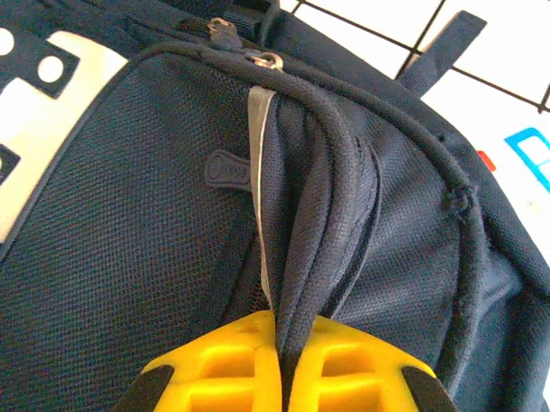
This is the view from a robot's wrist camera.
Quick check: how far is pixel column 330, row 154 from pixel column 234, row 338 (cm)? Answer in JSON. -> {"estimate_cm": 4.8}
Quick check: how far is pixel column 424, row 37 from pixel column 47, row 390 (cm)? Answer in JSON. -> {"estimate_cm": 32.1}
Quick check: how far is pixel column 239, row 288 from pixel column 336, row 324 (cm)? Answer in JSON. -> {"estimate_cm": 5.1}
What is the depth value of pixel column 424, row 37 (cm)? Answer in JSON. -> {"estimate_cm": 26.4}
Find the depth of pixel column 47, row 390. Measure in cm. Answer in JSON. -> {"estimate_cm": 13.4}
I want to know how far pixel column 336, row 324 is from the camera. Measure in cm. Answer in JSON. -> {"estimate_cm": 8.3}
Pixel column 234, row 338 is how far from the camera (cm)? Answer in JSON. -> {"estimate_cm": 7.5}
